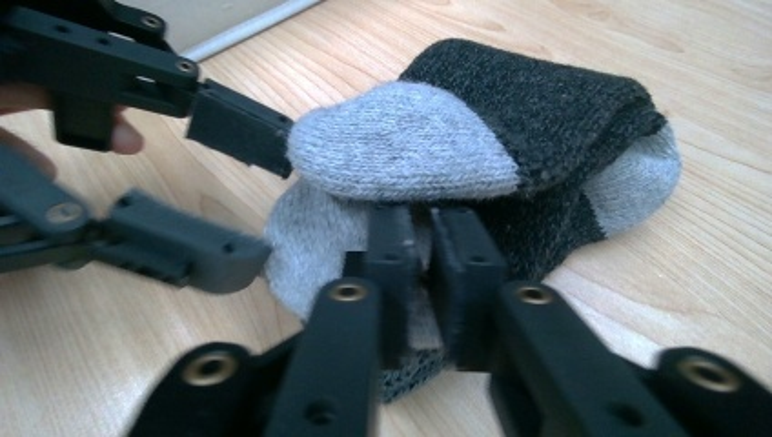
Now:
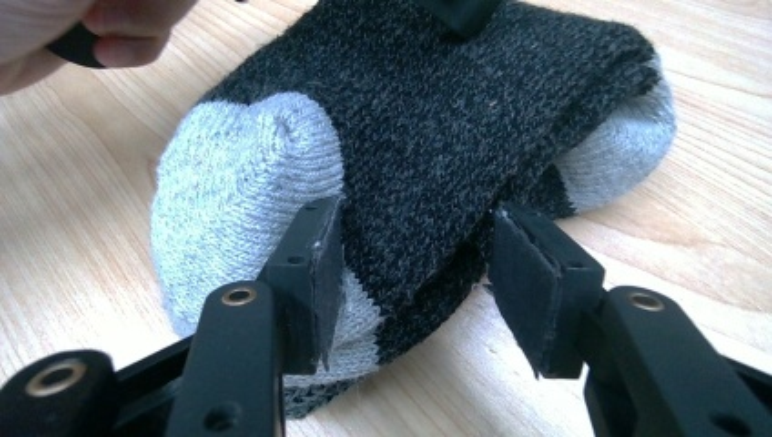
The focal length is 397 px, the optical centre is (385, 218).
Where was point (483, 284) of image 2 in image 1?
hidden
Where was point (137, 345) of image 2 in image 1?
hidden
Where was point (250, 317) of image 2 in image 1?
on the gripper
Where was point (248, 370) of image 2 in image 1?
on the gripper
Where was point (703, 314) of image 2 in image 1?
hidden
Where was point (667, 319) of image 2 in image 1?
on the gripper
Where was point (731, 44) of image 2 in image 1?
[742, 118]
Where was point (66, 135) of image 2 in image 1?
[131, 166]
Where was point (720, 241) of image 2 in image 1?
[714, 312]
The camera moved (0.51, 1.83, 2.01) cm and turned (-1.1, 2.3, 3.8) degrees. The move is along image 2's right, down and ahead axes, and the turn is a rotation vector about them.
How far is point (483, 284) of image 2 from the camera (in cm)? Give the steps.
In image 1: hidden, so can't triangulate
Estimated depth ≈ 14.6 cm
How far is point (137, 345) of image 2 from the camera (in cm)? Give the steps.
In image 1: hidden, so can't triangulate
Estimated depth ≈ 14.3 cm
